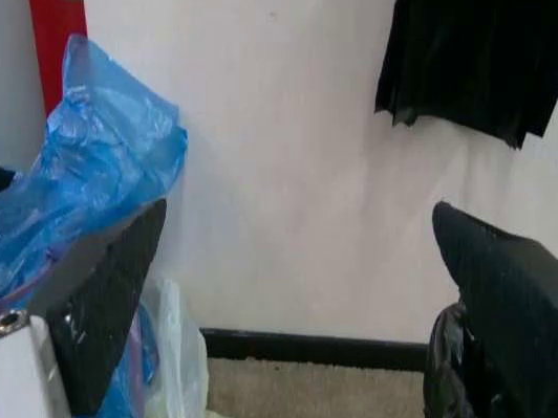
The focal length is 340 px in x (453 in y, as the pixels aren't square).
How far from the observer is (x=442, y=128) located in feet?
1.852

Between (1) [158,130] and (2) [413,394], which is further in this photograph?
(2) [413,394]

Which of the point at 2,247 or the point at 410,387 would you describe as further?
the point at 410,387

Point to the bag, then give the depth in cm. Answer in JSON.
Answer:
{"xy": [451, 377], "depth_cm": 34.1}

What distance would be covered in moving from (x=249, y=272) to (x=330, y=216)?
17.4cm

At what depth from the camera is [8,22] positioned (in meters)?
0.655

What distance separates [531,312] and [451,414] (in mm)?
289

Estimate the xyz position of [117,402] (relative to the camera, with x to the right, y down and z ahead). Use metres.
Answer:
(-0.203, 0.184, 0.418)

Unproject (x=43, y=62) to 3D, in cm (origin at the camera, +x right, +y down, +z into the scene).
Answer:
(-46.2, -21.6, 64.8)

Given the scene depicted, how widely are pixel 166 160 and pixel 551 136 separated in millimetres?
631

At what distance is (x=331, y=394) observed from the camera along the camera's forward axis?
661 mm

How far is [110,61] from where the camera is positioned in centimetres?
51.1

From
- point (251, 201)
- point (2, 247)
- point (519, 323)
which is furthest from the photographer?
point (251, 201)

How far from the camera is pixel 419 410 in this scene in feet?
2.147

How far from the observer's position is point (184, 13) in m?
0.498

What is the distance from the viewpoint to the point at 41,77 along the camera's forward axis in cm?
65.7

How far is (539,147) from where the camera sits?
57.7cm

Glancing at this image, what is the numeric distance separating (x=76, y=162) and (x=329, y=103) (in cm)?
37.1
